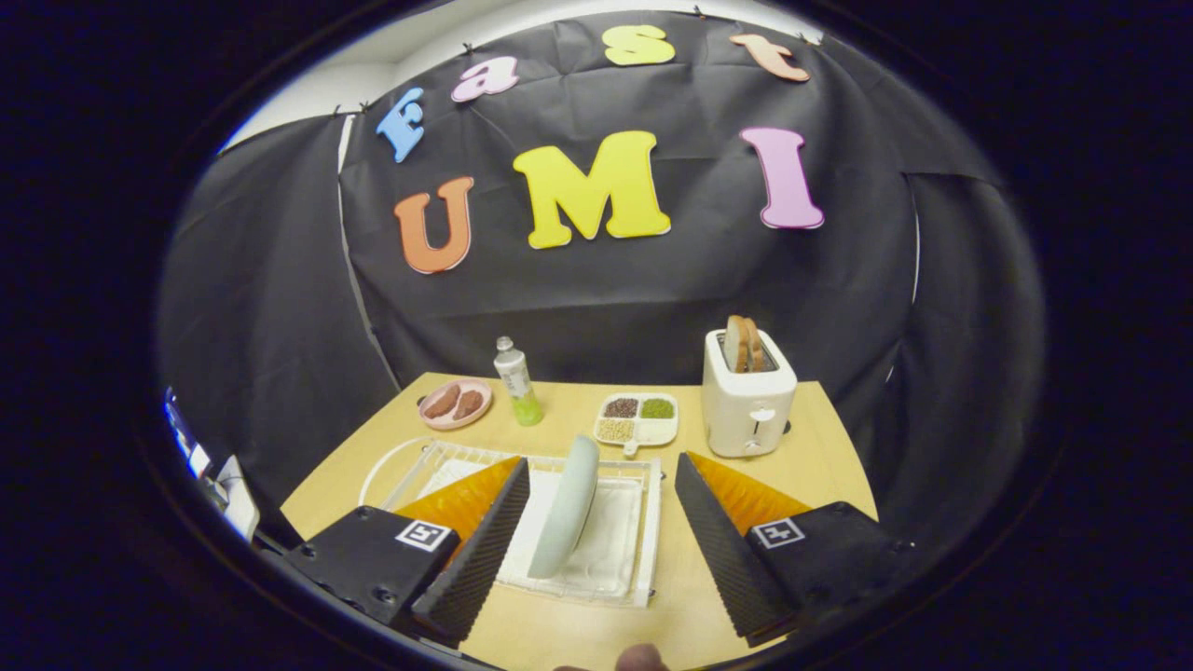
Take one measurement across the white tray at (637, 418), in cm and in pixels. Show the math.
Real size ≈ 16.7 cm
Edge pixels: (596, 421), (678, 421)
Size in the image = 678 − 596 = 82 px
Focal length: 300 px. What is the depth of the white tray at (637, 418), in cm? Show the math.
Distance = focal length × real size / size in the image = 300 × 16.7 / 82 = 61.1 cm
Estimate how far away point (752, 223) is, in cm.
58.8
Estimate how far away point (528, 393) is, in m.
0.59
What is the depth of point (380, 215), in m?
0.69
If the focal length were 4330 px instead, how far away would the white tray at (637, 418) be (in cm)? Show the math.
Distance = focal length × real size / size in the image = 4330 × 16.7 / 82 = 881.8 cm
